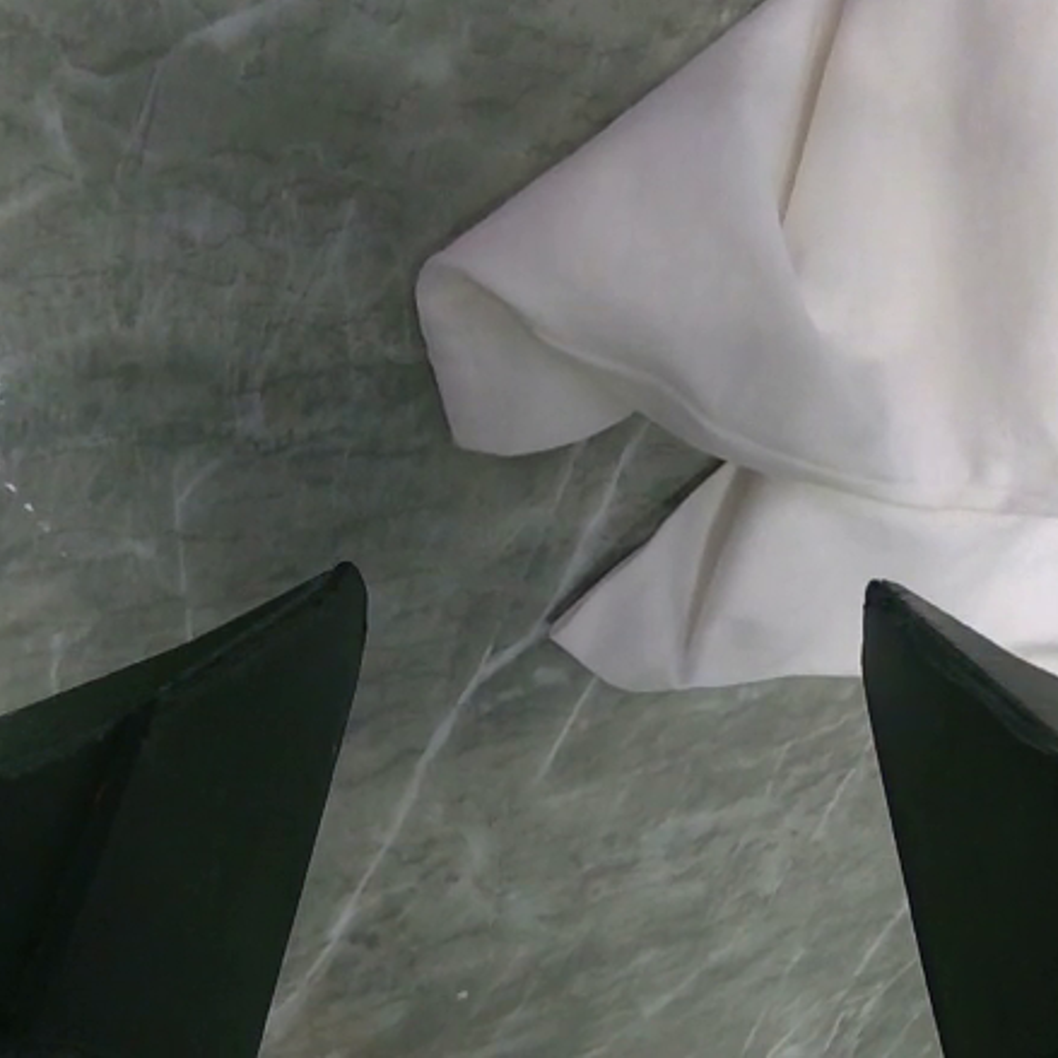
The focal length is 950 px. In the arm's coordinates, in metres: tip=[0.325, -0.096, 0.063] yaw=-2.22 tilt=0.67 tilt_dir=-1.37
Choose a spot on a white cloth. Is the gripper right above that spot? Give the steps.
White cloth: at (1018, 244)
Where the gripper would land: (499, 482)
Error right in the image ~ 0.089 m
Error up in the image ~ 0.049 m
Image right, in the arm's axes = (cos(yaw), sin(yaw)) = (cos(-2.22), sin(-2.22)) = (-0.605, -0.797)
Image up, in the arm's axes = (-sin(yaw), cos(yaw)) = (0.797, -0.605)
Move = error right * image right + error up * image up = 0.089 * (-0.605, -0.797) + 0.049 * (0.797, -0.605) = (-0.015, -0.101) m
Target = tip + move = (0.325, -0.096) + (-0.015, -0.101) = (0.310, -0.197) m
Distance to move = sqrt((-0.015)**2 + (-0.101)**2) = 0.102 m
Lined up (within 0.02 m)? 0.102 >= 0.02, so no
